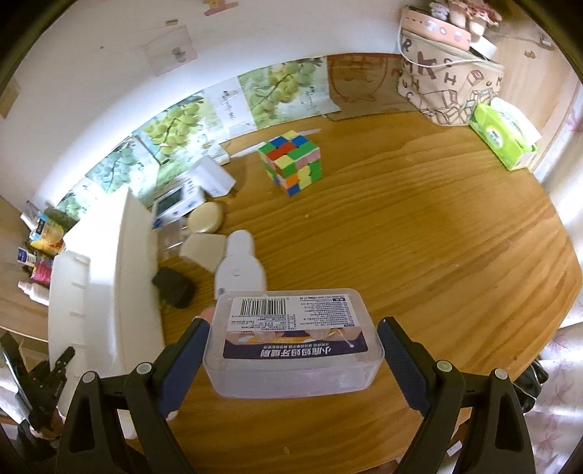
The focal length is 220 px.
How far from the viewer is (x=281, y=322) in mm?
106

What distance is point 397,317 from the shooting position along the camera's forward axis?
0.216m

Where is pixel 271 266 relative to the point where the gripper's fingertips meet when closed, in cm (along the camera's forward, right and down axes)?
(13.2, -2.9, -2.5)

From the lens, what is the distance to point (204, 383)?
0.219 meters

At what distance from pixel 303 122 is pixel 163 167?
0.295 m

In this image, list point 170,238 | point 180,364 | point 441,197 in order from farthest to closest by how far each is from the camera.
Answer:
point 170,238, point 441,197, point 180,364

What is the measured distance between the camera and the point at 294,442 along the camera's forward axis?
181 millimetres

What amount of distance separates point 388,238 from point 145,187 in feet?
1.474

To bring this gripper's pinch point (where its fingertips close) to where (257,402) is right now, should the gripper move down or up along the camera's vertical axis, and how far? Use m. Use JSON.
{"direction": "down", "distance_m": 0.121}

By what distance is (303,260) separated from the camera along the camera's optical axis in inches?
10.14

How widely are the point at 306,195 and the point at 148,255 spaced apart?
8.90 inches

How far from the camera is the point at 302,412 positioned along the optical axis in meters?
0.195

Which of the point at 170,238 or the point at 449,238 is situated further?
the point at 170,238

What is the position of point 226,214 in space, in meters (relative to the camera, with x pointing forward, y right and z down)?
(0.302, -0.097, -0.059)

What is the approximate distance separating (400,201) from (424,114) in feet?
0.813

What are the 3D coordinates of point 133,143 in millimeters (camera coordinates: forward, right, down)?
(312, -313, -220)

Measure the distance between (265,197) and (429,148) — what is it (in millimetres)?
282

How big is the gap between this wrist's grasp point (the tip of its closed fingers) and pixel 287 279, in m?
0.124

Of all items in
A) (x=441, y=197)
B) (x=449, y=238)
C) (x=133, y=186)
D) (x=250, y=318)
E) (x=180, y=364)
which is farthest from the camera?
(x=133, y=186)

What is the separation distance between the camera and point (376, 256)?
0.245 metres

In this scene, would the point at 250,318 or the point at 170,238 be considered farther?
the point at 170,238

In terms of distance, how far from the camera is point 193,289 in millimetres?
249

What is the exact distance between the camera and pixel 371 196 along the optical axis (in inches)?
10.84

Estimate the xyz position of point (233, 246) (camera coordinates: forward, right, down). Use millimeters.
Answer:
(256, -72, -12)

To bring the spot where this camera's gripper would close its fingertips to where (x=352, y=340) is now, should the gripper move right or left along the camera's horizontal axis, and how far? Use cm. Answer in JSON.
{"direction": "right", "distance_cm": 2.6}

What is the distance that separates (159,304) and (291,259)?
7.05 inches

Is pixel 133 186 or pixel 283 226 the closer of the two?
pixel 283 226
